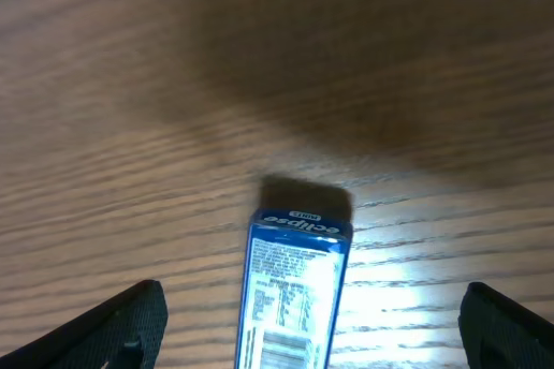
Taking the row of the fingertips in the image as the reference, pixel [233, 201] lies above it.
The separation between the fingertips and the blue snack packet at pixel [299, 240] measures 0.035 m.
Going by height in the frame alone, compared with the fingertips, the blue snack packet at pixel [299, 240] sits higher.
